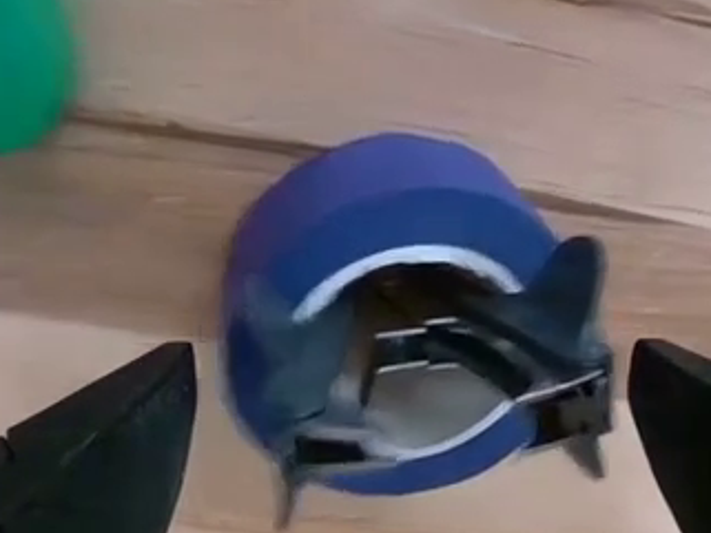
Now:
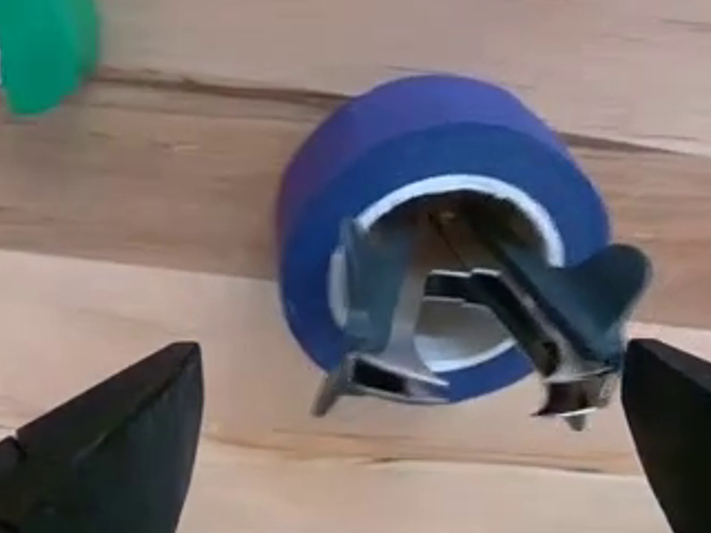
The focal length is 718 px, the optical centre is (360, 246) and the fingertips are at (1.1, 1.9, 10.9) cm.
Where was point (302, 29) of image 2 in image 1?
[300, 76]
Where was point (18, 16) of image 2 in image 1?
out of view
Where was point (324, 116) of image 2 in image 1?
[291, 168]
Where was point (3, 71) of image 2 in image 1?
out of view
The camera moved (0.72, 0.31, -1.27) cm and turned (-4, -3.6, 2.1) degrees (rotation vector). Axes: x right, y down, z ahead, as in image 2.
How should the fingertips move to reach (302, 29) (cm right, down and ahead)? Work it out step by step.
In image 1: (300, 76)
Lens distortion: small
Corrected for the turn = (300, 76) rotated by (4, 3.6, -2.1) degrees = (337, 24)
Disparity in x = 337 - 302 = 35 px
Pixels from centre = 337 - 360 = -23 px
Depth = (focal length * move right - pixels from centre * move ahead) / disparity = (718 * 0.72 - (-23) * (-1.27)) / 35 = (516.96 - 29.21) / 35 = 487.75 / 35 = 13.9 cm
Right of the camera = (x - centre x) * depth / focal length = (302 - 360) * 13.9 / 718 = -1.1 cm
Down from the camera = (y - centre y) * depth / focal length = (29 - 246) * 13.9 / 718 = -4.2 cm
From the fingertips = (right, down, depth) - fingertips = (-1.1, -4.2, 13.9) - (1.1, 1.9, 10.9) = (-2.2, -6.1, 3.0) cm
Is that point where the fingertips would close? no
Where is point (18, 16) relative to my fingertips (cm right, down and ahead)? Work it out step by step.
In image 1: out of view, so can't triangulate
Depth by eye ≈ 10.9 cm
Right of the camera = (x - centre x) * depth / focal length = (18 - 360) * 10.9 / 718 = -5.2 cm
Down from the camera = (y - centre y) * depth / focal length = (16 - 246) * 10.9 / 718 = -3.5 cm
From the fingertips = (right, down, depth) - fingertips = (-5.2, -3.5, 10.9) - (1.1, 1.9, 10.9) = (-6.3, -5.4, 0.0) cm
Is that point where the fingertips would close? no
